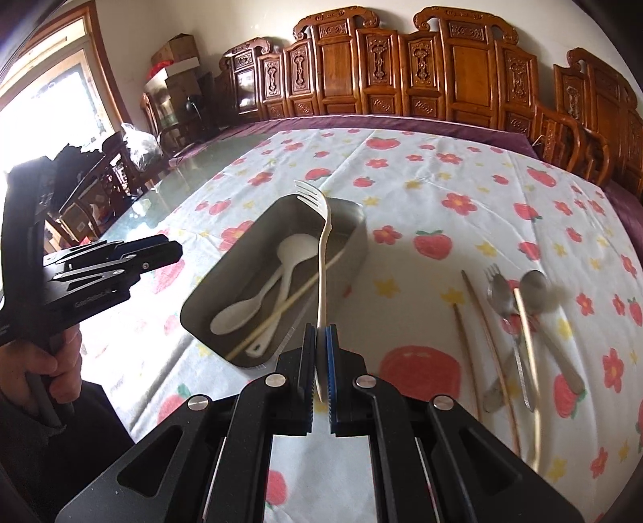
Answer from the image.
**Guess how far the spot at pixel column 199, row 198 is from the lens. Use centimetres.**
around 50.4 centimetres

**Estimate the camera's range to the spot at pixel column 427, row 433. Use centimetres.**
around 6.2 centimetres

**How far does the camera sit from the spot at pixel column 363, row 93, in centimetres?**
around 103.8 centimetres

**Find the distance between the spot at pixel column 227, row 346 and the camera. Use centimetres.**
around 22.7 centimetres

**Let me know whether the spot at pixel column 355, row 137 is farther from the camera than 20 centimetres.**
yes

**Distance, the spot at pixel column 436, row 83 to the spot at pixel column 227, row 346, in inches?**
around 51.3 inches

